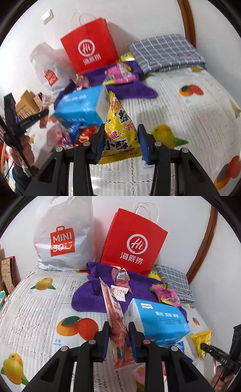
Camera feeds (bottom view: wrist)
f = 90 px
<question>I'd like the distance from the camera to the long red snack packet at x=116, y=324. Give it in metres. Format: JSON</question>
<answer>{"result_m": 0.104}</answer>
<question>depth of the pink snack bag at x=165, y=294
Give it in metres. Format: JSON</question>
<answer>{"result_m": 0.291}</answer>
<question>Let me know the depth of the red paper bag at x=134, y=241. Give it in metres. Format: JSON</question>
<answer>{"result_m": 0.290}</answer>
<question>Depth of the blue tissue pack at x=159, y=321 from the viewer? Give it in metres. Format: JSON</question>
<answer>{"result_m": 0.156}</answer>
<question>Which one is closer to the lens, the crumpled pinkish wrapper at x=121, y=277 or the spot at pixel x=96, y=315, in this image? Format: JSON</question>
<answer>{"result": "spot at pixel x=96, y=315"}</answer>
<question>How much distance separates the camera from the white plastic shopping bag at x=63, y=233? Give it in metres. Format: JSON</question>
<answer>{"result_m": 0.190}</answer>
